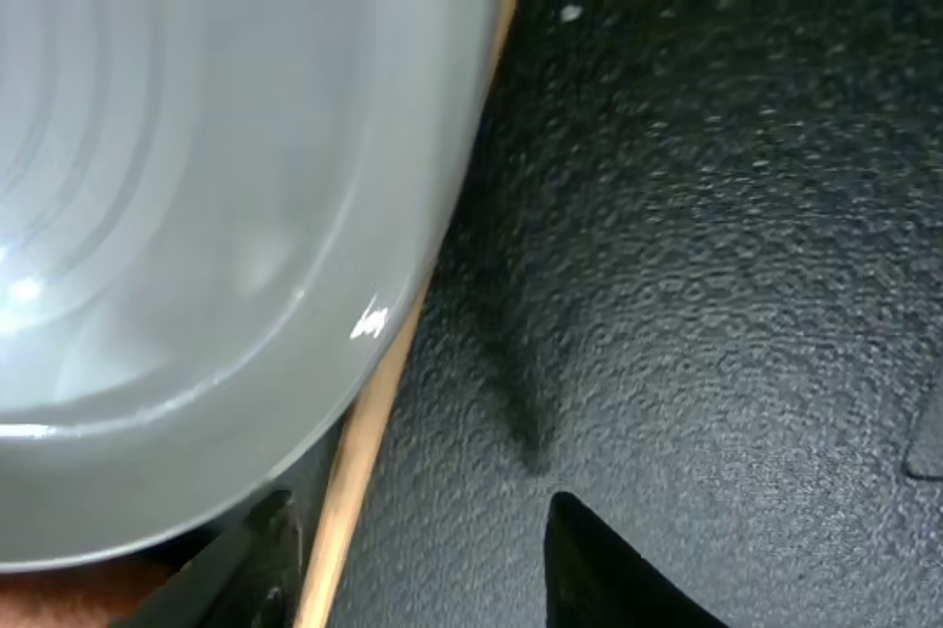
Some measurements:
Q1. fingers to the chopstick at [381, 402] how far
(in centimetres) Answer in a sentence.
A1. The separation between the fingertips and the chopstick at [381, 402] measures 2.0cm.

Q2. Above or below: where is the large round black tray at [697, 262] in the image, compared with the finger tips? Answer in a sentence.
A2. In the image, the large round black tray at [697, 262] is above the finger tips.

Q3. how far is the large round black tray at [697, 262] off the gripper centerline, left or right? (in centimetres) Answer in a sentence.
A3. The left-right offset of the large round black tray at [697, 262] with respect to the end effector is 4.4cm to the right.

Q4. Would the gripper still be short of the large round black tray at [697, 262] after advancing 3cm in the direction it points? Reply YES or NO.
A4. NO

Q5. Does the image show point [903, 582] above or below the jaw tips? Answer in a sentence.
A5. Point [903, 582] appears below the jaw tips in the image.

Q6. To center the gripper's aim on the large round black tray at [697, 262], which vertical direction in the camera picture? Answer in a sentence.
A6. In the gripper's camera frame, the direction toward the large round black tray at [697, 262] is up.

